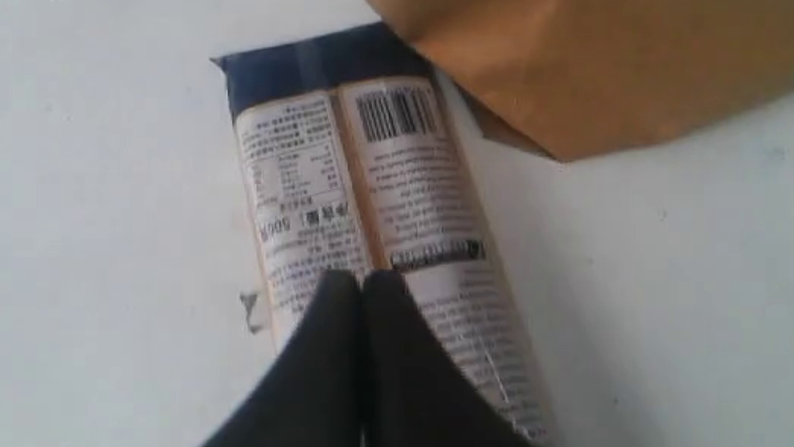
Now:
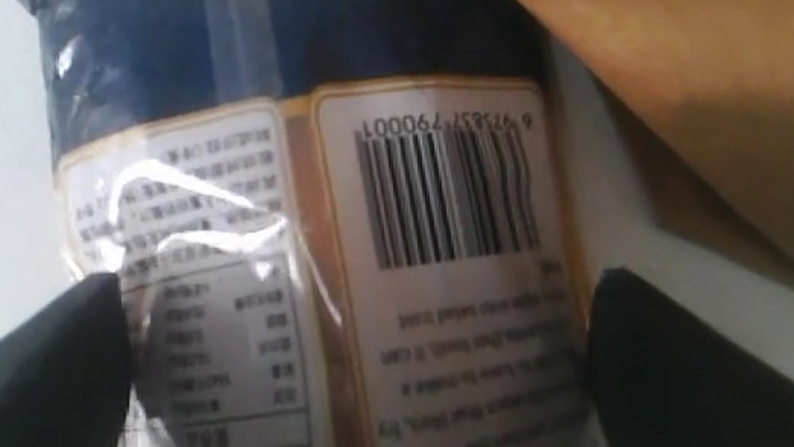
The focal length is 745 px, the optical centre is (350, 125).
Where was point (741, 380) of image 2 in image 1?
on the gripper
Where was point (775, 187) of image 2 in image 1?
[516, 105]
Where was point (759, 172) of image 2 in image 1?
[508, 99]
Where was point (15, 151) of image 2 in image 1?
[211, 129]
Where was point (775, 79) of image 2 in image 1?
[495, 56]
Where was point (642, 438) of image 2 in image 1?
on the gripper
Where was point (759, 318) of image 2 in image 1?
[528, 169]
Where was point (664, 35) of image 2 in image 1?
[461, 48]
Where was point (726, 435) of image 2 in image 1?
on the gripper
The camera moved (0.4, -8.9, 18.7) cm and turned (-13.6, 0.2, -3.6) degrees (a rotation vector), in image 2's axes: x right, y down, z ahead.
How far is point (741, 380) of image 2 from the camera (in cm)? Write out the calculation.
Match in image 1: it moves with the camera, so can't triangulate
Estimated depth ≈ 8.3 cm
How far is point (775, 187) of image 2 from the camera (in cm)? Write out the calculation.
Match in image 1: (516, 105)
Lens distortion: small
Corrected for the turn = (516, 105) rotated by (13.6, -0.2, 3.6) degrees = (525, -65)
Shift in y = -65 - 187 = -252 px
Pixels from centre = -65 - 125 = -190 px
Depth = (focal length × move down - pixels from centre × move ahead) / shift = (745 × (-8.9) - (-190) × 18.7) / (-252) = (-6630.5 - (-3553)) / (-252) = -3077.5 / (-252) = 12.2 cm
